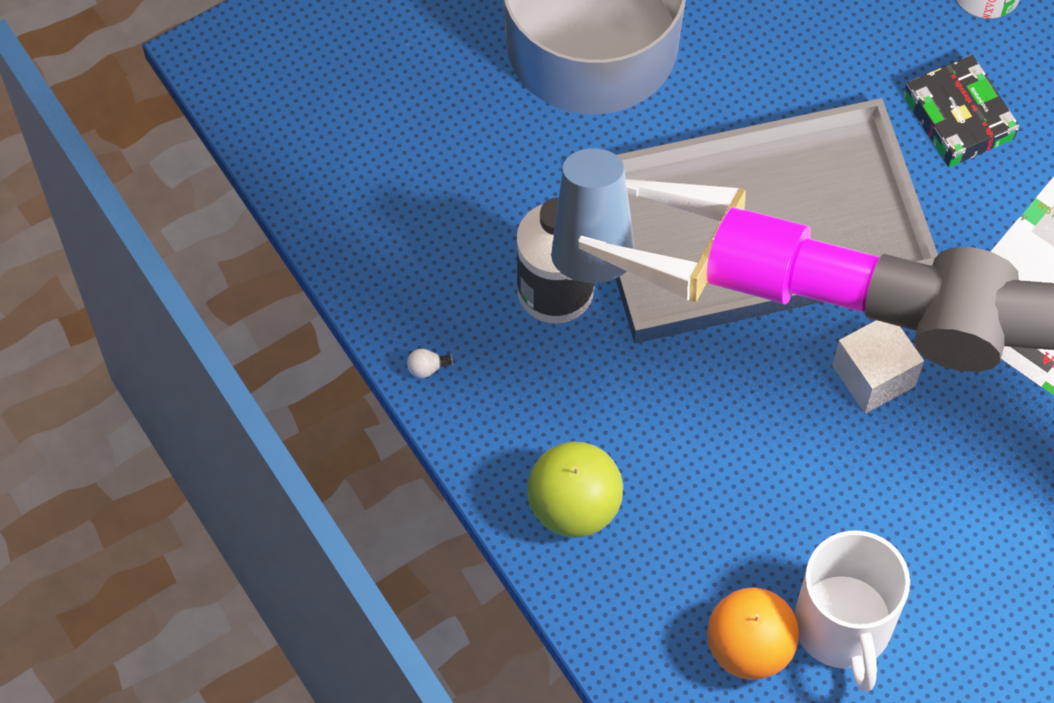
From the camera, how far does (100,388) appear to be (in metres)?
2.900

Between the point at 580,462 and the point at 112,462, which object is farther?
the point at 112,462

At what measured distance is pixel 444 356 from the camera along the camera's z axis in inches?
86.79

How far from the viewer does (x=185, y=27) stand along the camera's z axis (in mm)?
2373

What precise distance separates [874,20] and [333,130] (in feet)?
1.733

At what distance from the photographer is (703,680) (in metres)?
2.094

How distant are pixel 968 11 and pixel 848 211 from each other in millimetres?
250

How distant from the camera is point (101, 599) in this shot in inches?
109.77

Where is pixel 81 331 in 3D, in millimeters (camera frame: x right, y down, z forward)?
(-527, -24, 2932)

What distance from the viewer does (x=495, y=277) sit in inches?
88.89

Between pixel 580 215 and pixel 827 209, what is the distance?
47.4 cm

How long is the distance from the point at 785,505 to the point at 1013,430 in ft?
0.712

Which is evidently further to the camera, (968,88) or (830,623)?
(968,88)

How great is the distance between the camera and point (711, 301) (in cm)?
224.4

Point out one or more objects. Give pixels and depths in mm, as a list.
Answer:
- bulb [426, 362]: 2194 mm
- cup [591, 214]: 1872 mm

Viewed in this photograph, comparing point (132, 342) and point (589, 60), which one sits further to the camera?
point (132, 342)

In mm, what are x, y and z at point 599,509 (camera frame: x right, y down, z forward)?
(61, 134, 2096)

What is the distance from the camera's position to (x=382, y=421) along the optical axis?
2882 mm
